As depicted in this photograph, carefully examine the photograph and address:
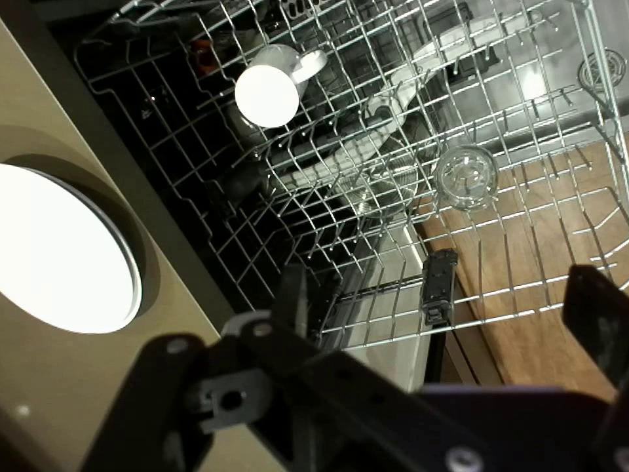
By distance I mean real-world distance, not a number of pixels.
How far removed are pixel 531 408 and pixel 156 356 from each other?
77mm

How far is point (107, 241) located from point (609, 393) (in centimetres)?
161.3

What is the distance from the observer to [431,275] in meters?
0.725

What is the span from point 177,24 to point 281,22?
0.141m

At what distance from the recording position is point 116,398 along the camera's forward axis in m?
0.094

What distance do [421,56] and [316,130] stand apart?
0.602ft

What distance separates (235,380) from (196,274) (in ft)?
1.587

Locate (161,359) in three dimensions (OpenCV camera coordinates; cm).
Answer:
(-3.2, 2.6, 10.5)

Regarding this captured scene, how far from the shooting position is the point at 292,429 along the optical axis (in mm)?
99

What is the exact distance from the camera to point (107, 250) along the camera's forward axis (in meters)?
0.524

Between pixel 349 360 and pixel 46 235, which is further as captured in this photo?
pixel 46 235

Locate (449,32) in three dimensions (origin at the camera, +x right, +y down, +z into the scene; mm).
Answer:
(181, -273, 634)

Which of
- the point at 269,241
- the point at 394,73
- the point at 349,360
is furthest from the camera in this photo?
the point at 269,241

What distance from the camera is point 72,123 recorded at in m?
0.492

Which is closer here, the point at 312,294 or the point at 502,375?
the point at 312,294

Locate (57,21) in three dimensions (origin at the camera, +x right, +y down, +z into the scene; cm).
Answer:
(-27.3, -23.0, 53.6)

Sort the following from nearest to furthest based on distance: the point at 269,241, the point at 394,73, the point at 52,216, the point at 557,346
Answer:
the point at 52,216, the point at 394,73, the point at 269,241, the point at 557,346

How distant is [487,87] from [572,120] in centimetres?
18.4

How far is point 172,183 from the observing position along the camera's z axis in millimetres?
673

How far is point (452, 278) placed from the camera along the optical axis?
700 millimetres

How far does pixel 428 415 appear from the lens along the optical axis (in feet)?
0.255

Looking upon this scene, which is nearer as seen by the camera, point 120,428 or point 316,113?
point 120,428

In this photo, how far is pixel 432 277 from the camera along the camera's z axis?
2.361 feet
